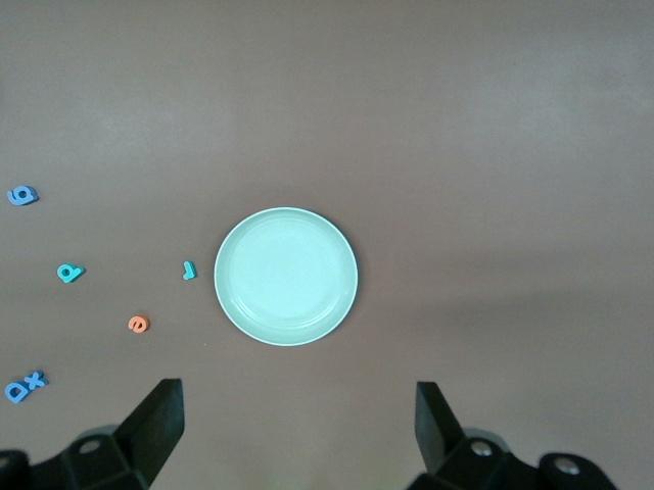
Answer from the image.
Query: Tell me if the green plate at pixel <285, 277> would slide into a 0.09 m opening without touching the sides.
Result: no
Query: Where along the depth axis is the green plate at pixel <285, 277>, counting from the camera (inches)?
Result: 22.4 in
